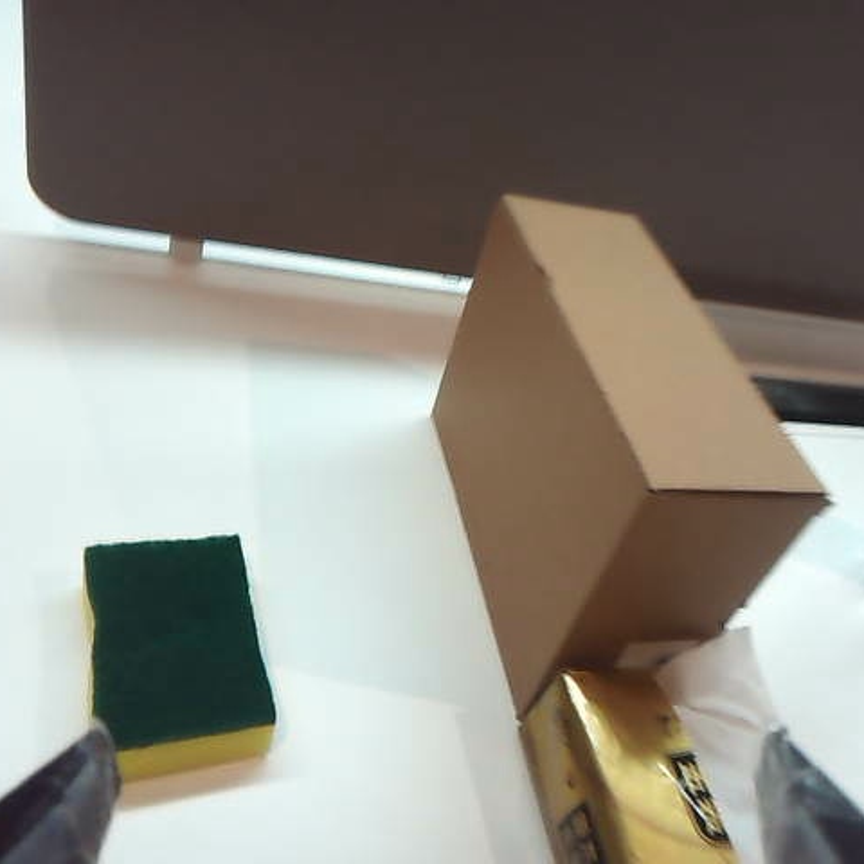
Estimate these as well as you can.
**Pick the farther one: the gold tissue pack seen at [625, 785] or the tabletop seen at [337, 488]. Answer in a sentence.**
Comparing how far the gold tissue pack seen at [625, 785] and the tabletop seen at [337, 488] are from the camera, the farther is the tabletop.

